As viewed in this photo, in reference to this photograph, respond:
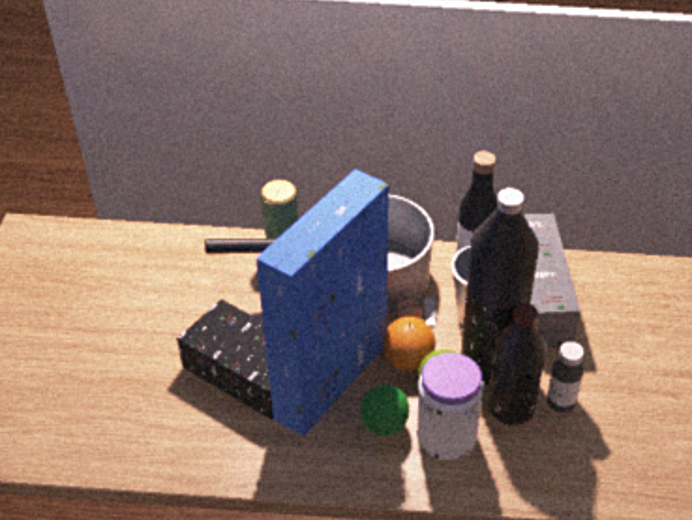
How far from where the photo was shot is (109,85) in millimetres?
1912

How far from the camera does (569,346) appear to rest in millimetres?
1316

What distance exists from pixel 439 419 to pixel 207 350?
0.339 meters

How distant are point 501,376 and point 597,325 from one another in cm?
25.6

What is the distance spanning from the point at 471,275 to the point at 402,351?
16.4cm

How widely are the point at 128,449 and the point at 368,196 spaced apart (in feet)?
1.523

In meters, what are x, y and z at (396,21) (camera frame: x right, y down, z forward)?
(0.088, -0.412, 1.742)

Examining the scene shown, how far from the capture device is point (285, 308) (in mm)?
1188

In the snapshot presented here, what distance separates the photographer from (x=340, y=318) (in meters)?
1.295

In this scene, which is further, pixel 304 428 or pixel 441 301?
pixel 441 301

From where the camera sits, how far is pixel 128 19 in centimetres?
180.7

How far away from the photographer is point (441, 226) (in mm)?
2059

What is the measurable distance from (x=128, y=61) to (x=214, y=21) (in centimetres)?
19.2

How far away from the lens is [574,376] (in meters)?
1.316

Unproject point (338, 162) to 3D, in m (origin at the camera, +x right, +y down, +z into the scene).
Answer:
(-0.014, -0.190, 1.975)

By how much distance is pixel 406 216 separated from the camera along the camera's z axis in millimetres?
1570

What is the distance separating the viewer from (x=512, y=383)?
1.297m

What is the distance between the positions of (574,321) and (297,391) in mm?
415

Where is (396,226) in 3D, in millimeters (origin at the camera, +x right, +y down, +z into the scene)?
(80, -53, 1593)
